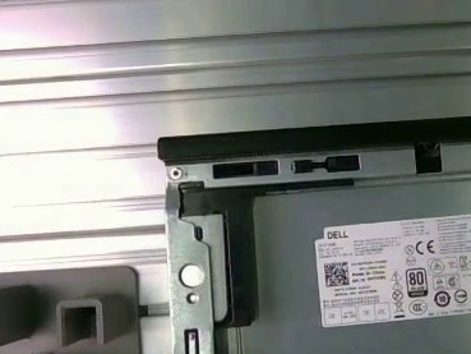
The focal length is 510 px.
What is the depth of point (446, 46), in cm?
38.6
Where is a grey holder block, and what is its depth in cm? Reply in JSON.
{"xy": [100, 318], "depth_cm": 32.5}
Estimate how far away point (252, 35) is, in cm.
38.3
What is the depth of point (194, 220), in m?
0.203
